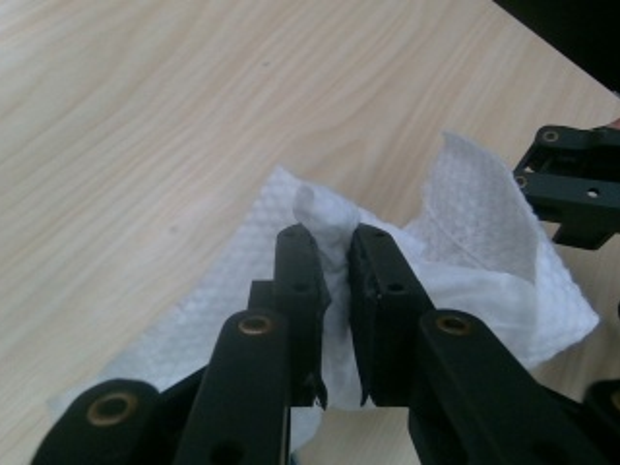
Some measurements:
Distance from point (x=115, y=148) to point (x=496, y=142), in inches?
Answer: ~8.7 in
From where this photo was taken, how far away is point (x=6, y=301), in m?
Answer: I'd estimate 0.153 m.
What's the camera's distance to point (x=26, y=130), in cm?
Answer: Point (x=26, y=130) sits about 17.8 cm away.
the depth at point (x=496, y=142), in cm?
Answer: About 26.7 cm.
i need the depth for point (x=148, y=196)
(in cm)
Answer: Somewhere near 18.5 cm.
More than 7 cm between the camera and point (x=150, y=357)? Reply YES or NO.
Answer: YES
